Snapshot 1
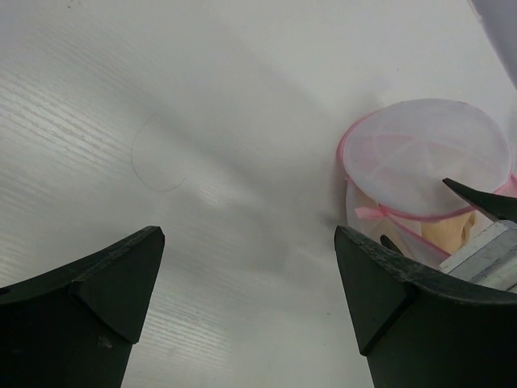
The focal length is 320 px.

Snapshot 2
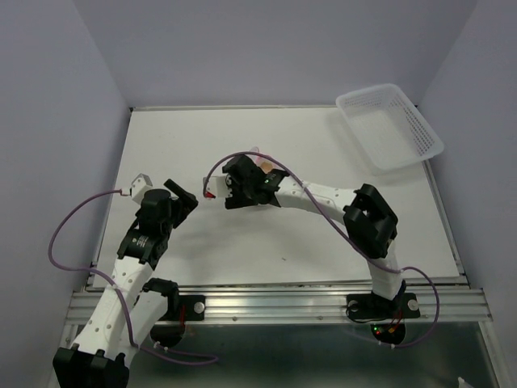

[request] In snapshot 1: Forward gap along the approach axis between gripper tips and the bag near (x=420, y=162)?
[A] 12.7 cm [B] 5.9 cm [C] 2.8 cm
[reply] A
